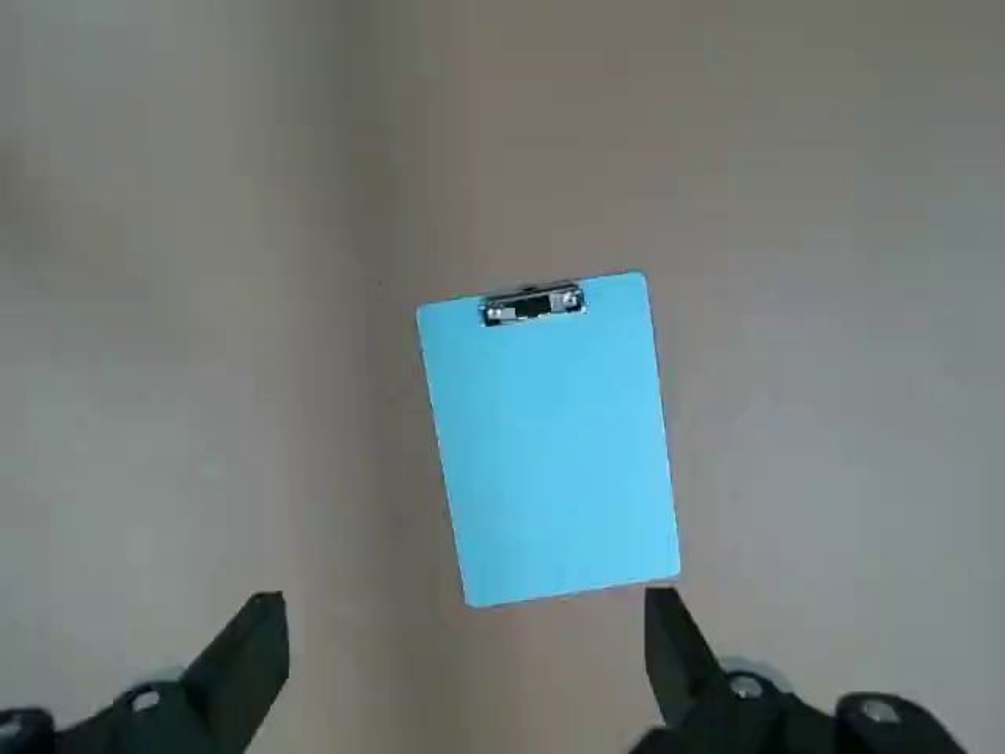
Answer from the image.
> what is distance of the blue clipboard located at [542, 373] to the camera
Estimated at 59.1cm.
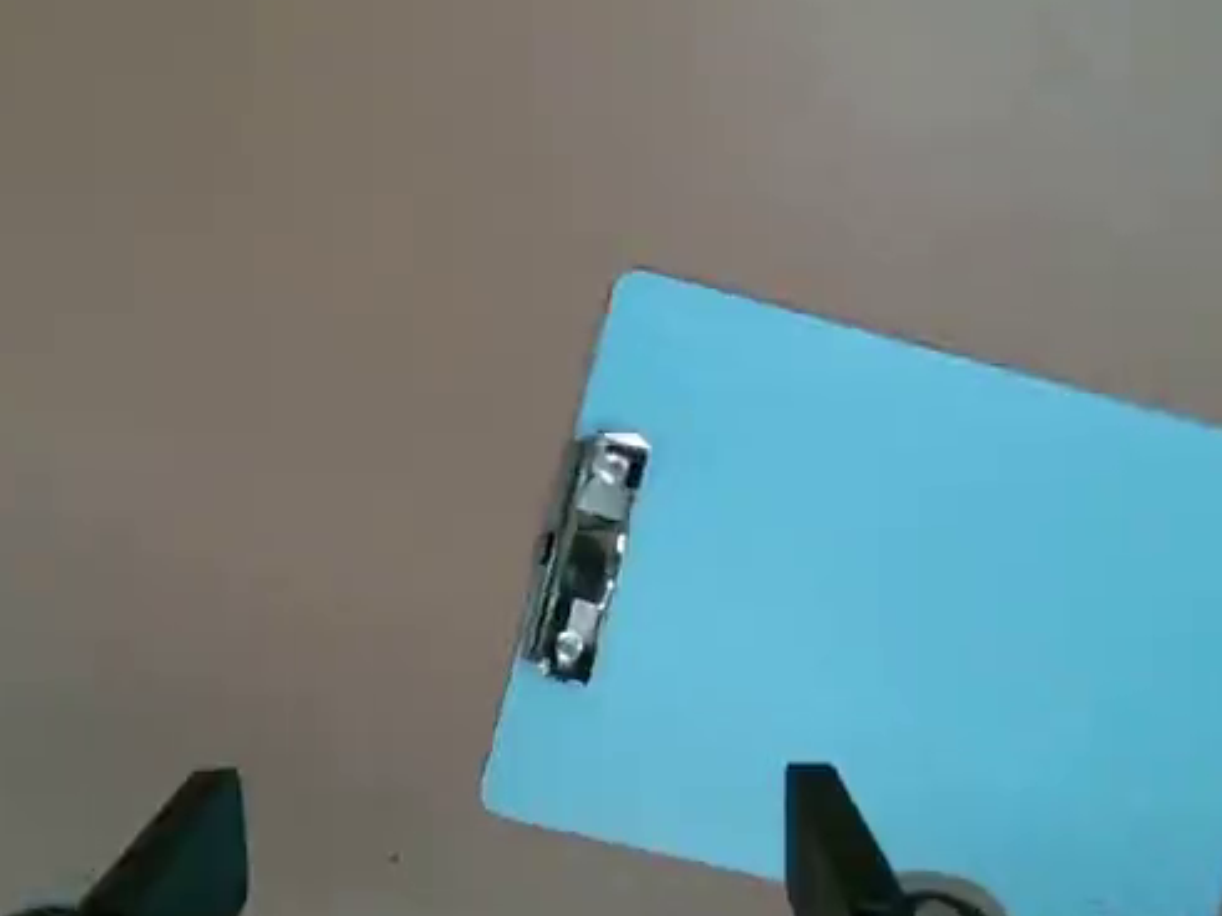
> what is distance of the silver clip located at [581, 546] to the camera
Estimated at 37.1cm.
